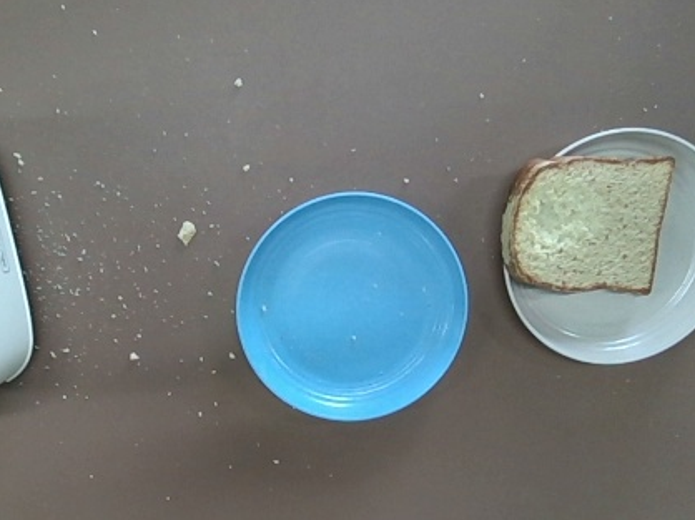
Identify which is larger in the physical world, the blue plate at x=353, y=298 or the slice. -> blue plate
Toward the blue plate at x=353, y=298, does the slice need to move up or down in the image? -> down
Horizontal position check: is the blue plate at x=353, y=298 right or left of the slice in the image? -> left
